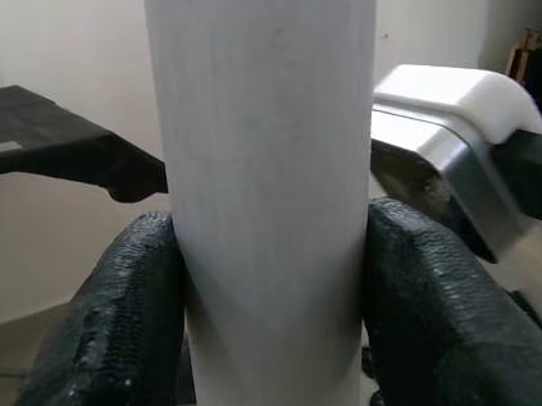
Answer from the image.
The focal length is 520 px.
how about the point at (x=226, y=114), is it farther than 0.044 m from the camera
Yes
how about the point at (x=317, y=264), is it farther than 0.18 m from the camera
No
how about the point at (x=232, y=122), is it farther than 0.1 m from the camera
No
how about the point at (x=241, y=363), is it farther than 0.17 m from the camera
No
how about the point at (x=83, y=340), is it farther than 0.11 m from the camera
No
